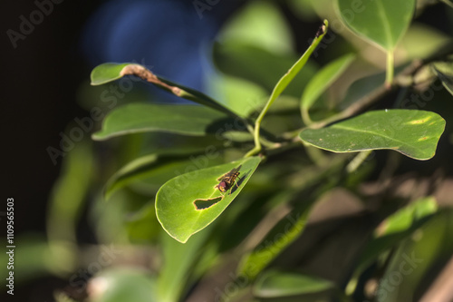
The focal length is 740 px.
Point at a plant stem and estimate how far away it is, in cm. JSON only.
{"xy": [390, 69], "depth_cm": 23.2}
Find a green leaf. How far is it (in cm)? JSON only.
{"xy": [158, 81], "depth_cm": 20.4}
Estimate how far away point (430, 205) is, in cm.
23.4
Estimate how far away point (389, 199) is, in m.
0.291
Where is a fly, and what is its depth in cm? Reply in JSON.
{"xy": [228, 180], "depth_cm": 19.0}
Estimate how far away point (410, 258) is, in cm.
26.0
